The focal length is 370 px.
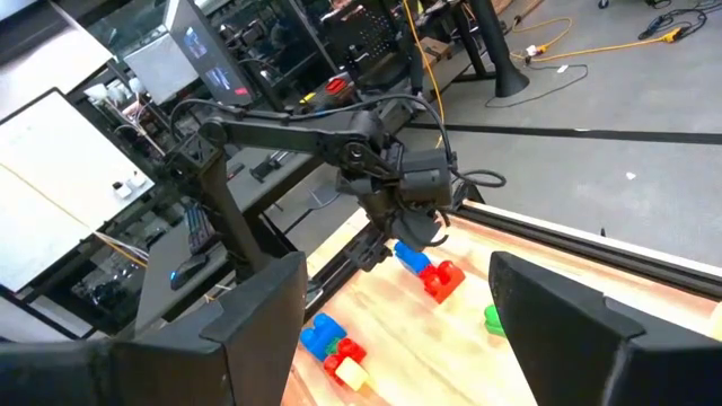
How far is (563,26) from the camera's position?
3.398 meters

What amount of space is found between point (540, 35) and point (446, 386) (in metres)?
3.874

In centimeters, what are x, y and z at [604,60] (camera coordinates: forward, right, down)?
(260.1, 169.4, -103.1)

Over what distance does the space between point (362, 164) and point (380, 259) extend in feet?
0.595

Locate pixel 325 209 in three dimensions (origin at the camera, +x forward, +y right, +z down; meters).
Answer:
(3.099, -0.361, 0.046)

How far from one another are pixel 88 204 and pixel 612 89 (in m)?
3.654

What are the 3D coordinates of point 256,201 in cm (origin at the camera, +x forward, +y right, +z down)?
(101.9, -31.1, -0.7)

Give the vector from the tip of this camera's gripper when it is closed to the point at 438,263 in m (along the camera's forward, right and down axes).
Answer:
(0.546, 0.115, 0.088)

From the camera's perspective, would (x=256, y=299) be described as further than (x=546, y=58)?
No

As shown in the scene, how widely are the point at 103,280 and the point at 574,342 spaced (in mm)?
3774

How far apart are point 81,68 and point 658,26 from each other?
13.996ft

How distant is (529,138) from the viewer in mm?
2389

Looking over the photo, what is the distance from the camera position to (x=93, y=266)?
9.660ft

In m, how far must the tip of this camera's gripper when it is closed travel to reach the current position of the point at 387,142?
0.390

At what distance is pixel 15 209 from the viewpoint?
241.2cm

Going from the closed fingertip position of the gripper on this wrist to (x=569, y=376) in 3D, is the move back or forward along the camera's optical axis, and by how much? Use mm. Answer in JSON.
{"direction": "back", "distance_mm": 38}

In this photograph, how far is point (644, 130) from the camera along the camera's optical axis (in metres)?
1.899

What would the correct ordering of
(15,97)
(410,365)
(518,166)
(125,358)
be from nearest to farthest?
(125,358) < (410,365) < (518,166) < (15,97)

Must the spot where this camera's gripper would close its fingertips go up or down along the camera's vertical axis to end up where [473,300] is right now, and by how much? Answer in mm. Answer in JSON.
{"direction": "down", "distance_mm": 129}

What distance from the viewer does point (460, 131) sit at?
2.949 meters

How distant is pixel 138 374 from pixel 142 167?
3.279 metres

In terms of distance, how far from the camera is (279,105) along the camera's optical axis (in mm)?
1424

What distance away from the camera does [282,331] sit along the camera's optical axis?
0.278 ft

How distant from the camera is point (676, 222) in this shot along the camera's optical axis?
4.704 ft

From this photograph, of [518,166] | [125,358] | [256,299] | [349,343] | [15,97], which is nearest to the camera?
[125,358]

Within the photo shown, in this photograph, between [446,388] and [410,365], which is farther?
[410,365]
